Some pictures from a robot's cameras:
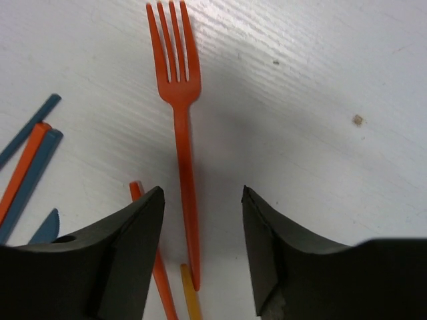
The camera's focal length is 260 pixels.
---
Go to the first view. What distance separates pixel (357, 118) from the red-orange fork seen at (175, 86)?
10.0 cm
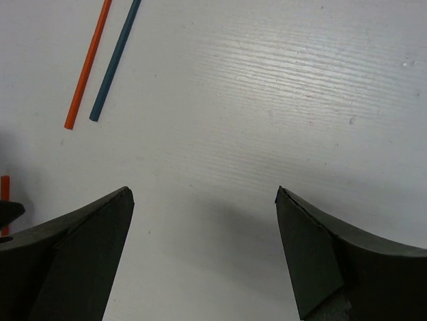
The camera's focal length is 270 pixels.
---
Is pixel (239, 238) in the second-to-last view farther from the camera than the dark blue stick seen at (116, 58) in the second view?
no
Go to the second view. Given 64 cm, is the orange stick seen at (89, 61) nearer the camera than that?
yes
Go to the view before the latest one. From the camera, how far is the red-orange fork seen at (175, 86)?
13.9 cm
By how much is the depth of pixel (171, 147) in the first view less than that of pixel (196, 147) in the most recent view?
10.3 cm
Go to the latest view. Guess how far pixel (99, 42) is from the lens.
27.5 cm
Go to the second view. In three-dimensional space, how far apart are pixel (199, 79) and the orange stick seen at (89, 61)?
12.4 cm
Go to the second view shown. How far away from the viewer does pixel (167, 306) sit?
28.5 cm
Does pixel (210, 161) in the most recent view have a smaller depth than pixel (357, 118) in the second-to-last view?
no
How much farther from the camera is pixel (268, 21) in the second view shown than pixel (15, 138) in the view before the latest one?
7.1 cm
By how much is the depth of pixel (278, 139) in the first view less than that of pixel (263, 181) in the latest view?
9.0 cm
